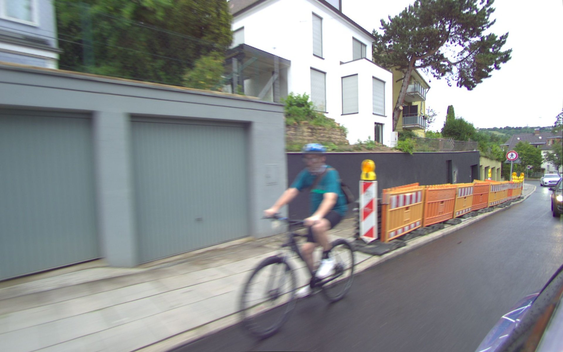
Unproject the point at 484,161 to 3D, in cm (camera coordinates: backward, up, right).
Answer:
(-2343, 83, 1663)

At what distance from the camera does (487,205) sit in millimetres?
11395

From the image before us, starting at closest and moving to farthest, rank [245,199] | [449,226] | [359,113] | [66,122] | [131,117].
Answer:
[66,122], [131,117], [245,199], [449,226], [359,113]

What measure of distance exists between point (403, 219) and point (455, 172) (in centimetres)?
1168

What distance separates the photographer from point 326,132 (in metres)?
12.0

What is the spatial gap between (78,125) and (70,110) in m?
0.27

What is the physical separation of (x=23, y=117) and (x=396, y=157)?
10204 mm

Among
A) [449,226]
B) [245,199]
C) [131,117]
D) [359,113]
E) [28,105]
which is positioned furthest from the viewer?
[359,113]

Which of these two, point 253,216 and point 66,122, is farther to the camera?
point 253,216

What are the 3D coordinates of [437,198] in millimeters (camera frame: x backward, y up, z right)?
(-7463, -629, 4082)

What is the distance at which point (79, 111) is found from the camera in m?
4.37

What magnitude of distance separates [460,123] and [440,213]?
59.5ft

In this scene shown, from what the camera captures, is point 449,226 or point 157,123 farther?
point 449,226

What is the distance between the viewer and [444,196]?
25.6 feet

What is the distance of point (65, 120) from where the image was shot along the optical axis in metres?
4.26

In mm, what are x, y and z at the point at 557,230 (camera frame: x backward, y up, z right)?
(-7673, -1469, 7381)

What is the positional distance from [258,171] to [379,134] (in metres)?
17.5

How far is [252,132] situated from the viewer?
6319 millimetres

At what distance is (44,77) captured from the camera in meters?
3.90

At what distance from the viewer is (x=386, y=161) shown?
1007 centimetres

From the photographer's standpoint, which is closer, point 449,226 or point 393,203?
point 393,203

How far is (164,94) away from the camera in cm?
495

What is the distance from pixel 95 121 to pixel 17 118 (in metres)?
0.90
